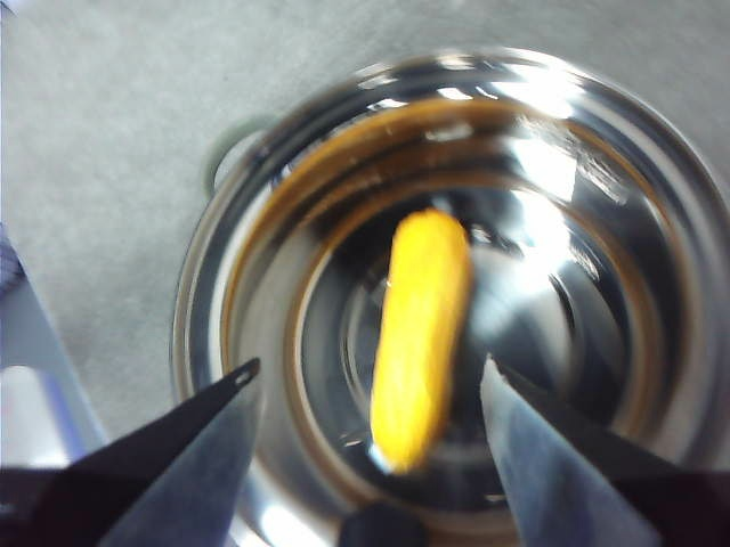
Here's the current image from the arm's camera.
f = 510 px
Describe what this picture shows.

A long, bumpy yellow-orange object that looks like corn lies in a shiny metal bowl on a grey surface, with two dark gripper fingers reaching in from the bottom.

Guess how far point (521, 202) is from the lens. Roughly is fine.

About 29 cm

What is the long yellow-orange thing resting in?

It is resting in a shiny metal bowl.

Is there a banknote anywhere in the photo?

No, there is no banknote in view.

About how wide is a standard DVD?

About 12 centimetres

